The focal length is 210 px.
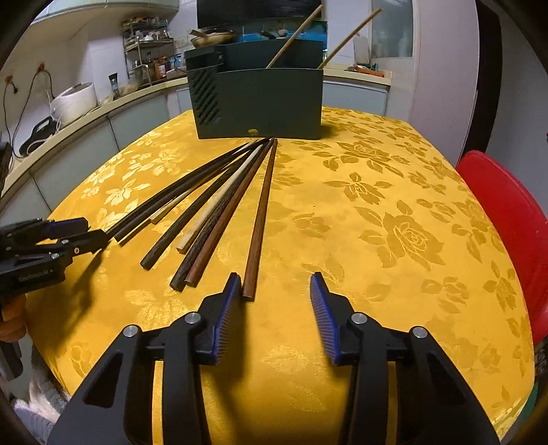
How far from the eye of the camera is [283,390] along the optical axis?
8.4cm

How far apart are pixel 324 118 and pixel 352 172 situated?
237 mm

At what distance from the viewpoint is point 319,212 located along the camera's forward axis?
180 mm

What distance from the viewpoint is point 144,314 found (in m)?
0.113

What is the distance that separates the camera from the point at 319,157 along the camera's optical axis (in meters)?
0.259

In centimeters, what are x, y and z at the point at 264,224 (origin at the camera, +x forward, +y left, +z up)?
(17.1, 0.7, 0.2)

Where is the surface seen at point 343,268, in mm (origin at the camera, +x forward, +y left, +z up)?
(138, -48, -29)

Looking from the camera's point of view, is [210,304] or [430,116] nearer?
[210,304]

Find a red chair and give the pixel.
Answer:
[506,219]

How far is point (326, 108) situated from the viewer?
47.6 cm

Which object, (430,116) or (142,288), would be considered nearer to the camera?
(142,288)

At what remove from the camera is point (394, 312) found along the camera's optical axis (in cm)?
11.1

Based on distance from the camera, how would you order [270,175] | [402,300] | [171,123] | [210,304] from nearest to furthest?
[210,304] < [402,300] < [270,175] < [171,123]

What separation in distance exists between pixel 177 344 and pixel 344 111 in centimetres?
57.3

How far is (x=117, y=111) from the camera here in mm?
642

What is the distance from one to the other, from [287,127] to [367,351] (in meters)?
0.310

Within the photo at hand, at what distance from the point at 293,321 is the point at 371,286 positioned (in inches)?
2.26

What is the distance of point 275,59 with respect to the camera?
243 millimetres
